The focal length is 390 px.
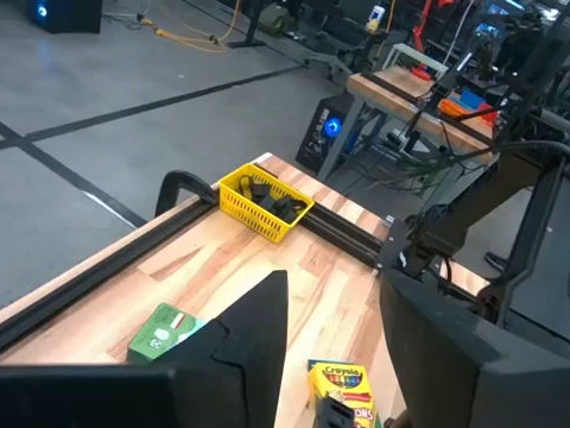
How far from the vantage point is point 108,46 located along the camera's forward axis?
320.3cm

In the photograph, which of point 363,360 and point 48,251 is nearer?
point 363,360

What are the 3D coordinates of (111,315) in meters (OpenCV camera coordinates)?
(-0.211, 0.123, 0.474)

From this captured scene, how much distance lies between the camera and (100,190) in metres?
1.861

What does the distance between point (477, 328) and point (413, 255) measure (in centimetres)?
65.6

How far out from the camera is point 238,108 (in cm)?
313.4

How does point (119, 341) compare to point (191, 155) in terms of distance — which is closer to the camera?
point (119, 341)

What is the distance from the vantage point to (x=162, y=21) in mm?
4166

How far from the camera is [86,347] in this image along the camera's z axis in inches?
17.09

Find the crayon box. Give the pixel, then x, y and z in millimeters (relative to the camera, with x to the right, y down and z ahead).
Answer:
(344, 389), at (74, 217, 469)

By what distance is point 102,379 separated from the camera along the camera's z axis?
1.39 inches

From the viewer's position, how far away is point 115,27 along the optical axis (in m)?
3.593

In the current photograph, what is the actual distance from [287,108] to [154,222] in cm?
304.3

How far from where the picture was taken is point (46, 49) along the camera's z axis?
2.802 m

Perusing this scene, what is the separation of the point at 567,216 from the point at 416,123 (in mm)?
1558

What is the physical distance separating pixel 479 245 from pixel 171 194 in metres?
2.477

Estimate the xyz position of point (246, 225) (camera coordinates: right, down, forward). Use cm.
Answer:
(-6.9, 2.0, 69.5)

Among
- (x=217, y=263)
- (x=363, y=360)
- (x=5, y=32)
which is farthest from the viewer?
(x=5, y=32)
